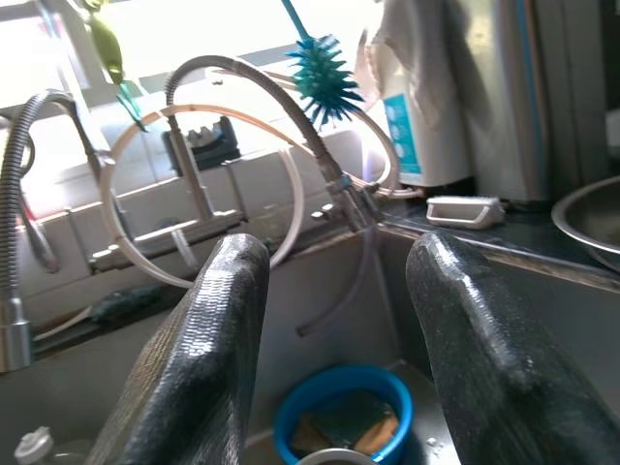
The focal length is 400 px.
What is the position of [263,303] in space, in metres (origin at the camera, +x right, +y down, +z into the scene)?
(-0.012, 0.017, 0.094)

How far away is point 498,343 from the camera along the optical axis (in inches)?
2.39

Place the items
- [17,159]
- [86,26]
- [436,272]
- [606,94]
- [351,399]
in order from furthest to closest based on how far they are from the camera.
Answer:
[351,399] > [86,26] > [606,94] > [17,159] > [436,272]

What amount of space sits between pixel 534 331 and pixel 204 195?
433 mm

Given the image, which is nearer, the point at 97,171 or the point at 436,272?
the point at 436,272

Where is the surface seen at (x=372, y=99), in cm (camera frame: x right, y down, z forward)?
(8.1, -17.9, 51.4)

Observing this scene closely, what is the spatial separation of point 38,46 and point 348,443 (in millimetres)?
554

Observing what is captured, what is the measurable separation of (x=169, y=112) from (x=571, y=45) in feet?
1.322

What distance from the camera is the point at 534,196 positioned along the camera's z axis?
0.367m

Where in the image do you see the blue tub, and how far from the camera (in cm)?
(339,417), 46.3 cm

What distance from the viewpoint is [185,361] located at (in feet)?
0.184

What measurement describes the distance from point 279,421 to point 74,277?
299 mm

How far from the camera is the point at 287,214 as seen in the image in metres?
0.507

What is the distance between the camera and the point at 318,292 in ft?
1.649

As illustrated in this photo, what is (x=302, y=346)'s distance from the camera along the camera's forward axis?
504mm

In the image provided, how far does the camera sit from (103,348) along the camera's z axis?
42.2 centimetres

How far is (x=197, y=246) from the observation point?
0.460 meters

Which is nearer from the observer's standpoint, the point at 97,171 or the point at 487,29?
the point at 487,29
